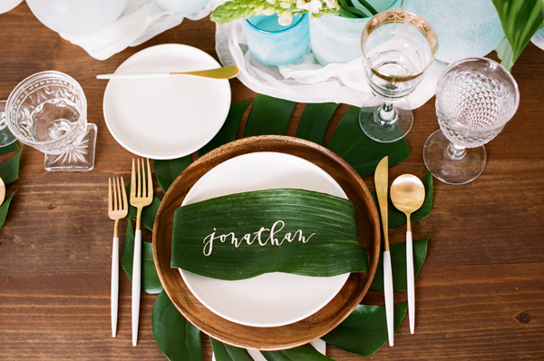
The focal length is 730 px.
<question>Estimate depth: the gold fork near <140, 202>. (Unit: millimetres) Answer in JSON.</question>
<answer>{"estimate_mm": 927}</answer>
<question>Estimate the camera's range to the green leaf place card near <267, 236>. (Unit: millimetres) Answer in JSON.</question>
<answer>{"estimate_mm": 866}</answer>
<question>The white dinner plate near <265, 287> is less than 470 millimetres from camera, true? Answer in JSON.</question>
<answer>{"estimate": false}</answer>
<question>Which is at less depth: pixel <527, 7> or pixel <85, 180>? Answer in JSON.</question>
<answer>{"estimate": "pixel <527, 7>"}</answer>
